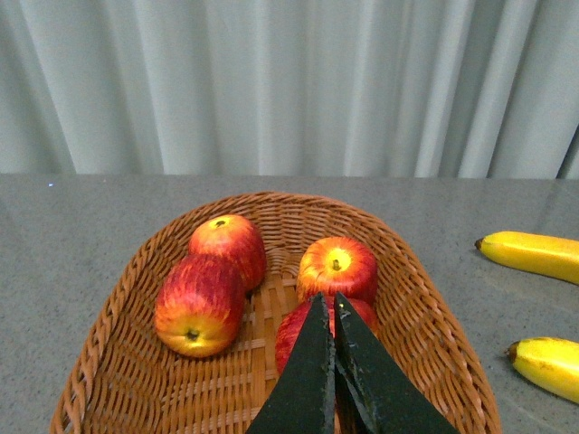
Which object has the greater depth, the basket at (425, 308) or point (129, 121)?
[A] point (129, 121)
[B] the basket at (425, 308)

[A] point (129, 121)

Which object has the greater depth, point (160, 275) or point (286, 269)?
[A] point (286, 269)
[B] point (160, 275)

[A] point (286, 269)

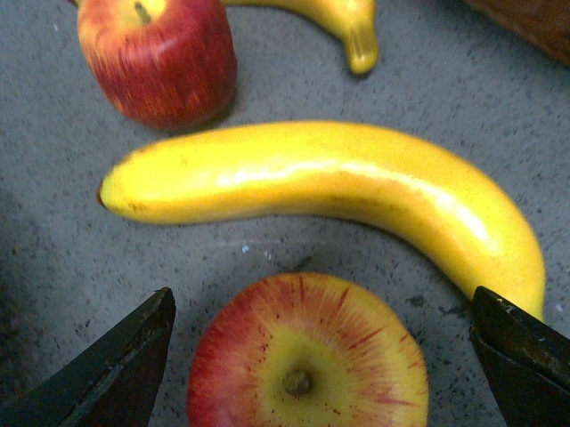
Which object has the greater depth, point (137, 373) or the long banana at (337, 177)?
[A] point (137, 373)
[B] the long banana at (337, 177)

[B] the long banana at (337, 177)

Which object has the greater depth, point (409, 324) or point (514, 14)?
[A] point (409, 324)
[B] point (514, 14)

[B] point (514, 14)

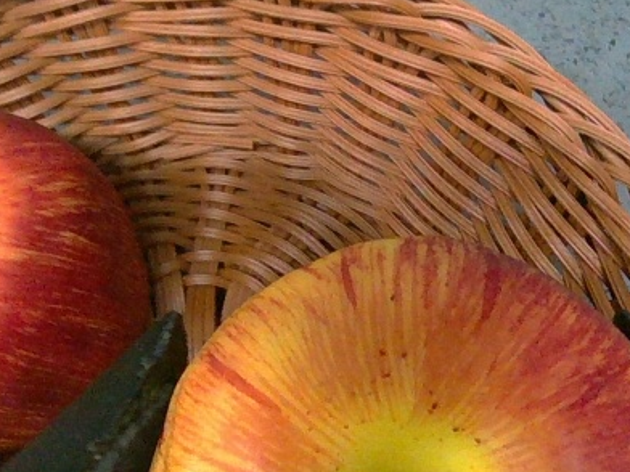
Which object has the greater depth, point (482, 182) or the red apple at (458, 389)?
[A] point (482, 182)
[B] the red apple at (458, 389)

[A] point (482, 182)

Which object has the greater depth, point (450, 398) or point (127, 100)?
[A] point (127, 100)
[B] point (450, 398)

[A] point (127, 100)

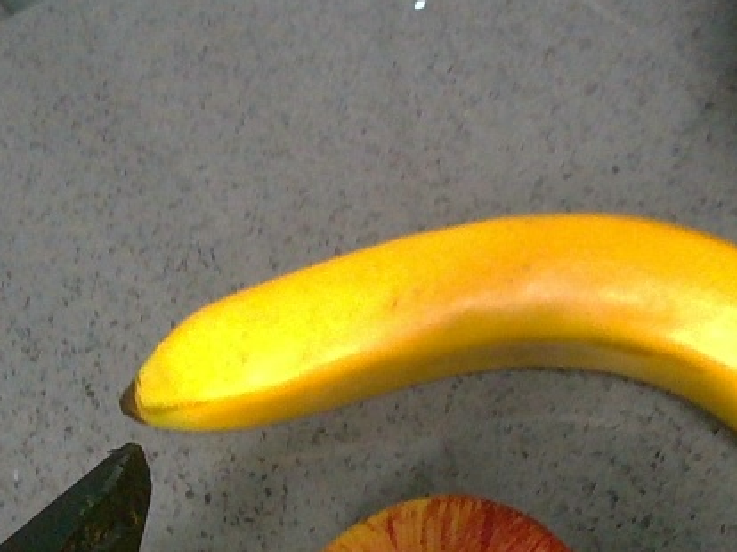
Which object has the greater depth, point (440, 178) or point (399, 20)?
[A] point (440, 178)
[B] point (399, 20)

[B] point (399, 20)

